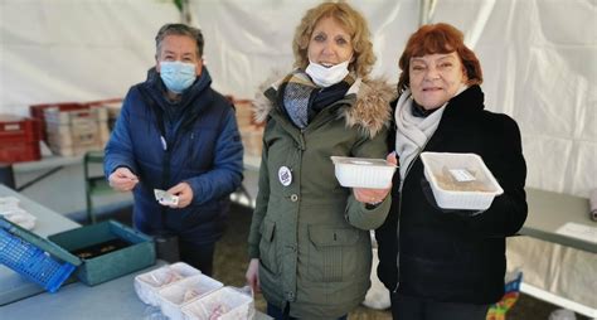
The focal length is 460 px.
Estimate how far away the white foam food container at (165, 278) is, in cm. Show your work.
Edge pixels: (140, 300), (189, 264)
Physical size ≈ 20.2 cm
Apparent size = √((189 − 140)² + (300 − 264)²) = 61 px
Depth = focal length × physical size ÷ apparent size = 460 × 20.2 ÷ 61 = 152.3 cm
